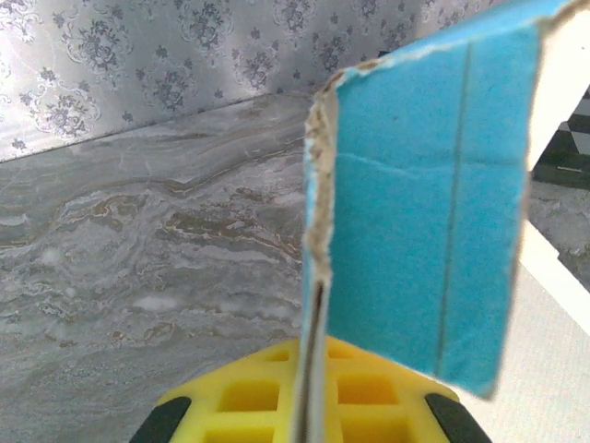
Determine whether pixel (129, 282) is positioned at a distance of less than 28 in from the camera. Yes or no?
Yes.

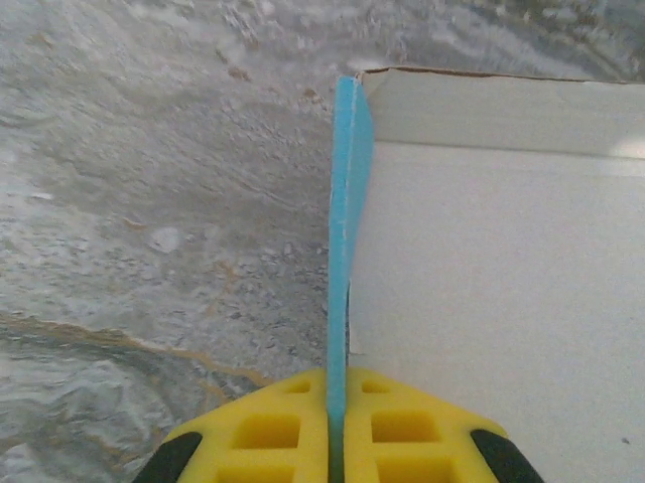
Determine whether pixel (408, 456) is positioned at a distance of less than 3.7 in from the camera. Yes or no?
Yes.

